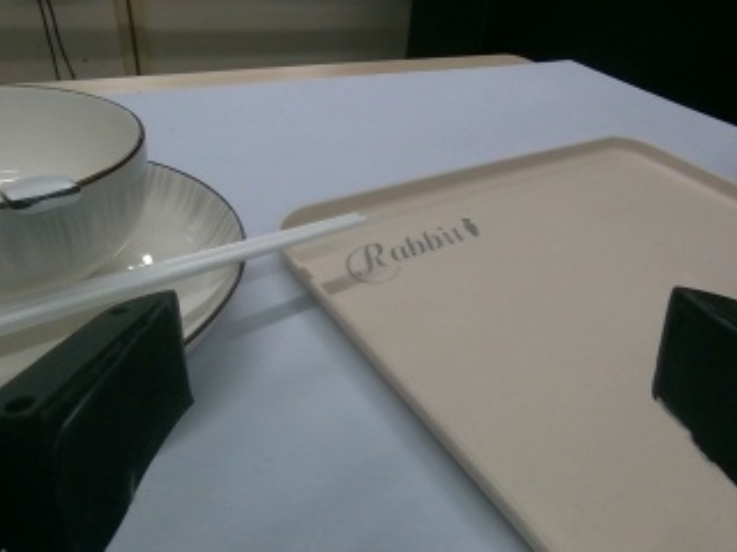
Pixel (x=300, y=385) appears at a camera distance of 0.207 m.
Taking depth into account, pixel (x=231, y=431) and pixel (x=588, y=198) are 0.306 m apart.
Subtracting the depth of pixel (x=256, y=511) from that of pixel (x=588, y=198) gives 0.206 m.
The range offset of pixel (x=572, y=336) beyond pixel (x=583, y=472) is 0.059 m.
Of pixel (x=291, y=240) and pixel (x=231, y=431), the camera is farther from pixel (x=291, y=240).
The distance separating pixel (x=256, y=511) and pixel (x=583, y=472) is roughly 0.123 m.
